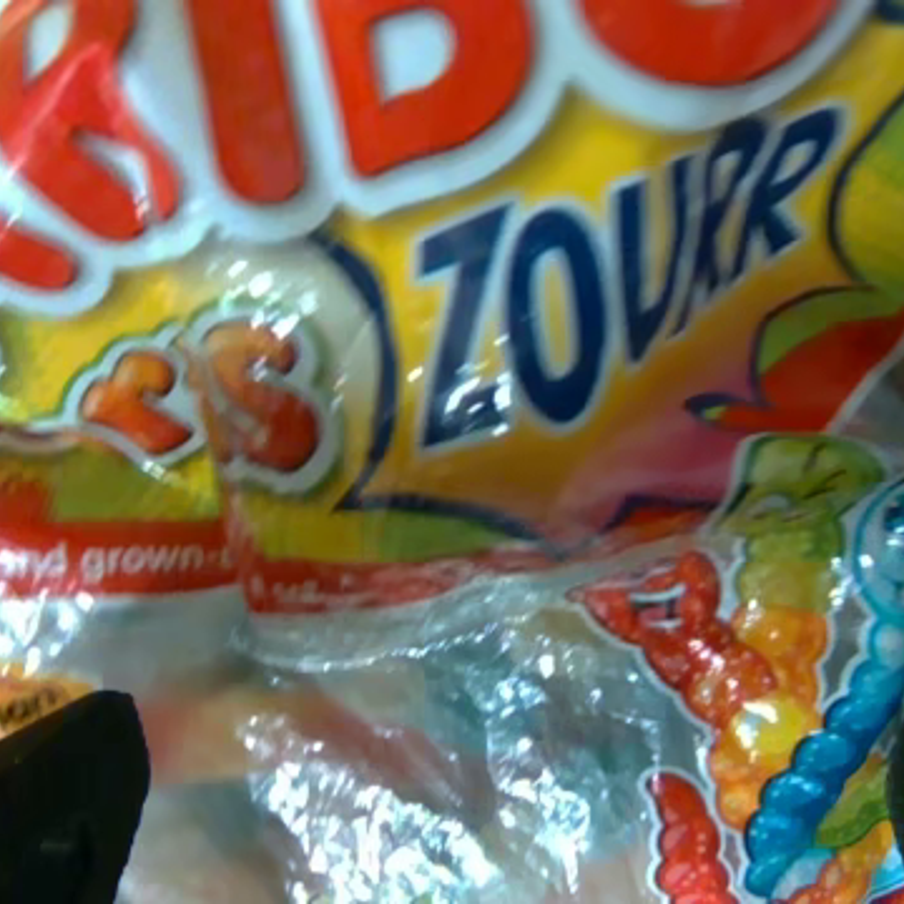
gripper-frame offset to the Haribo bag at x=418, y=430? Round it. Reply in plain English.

1cm left, 4cm up and 0cm back, relative to the hand.

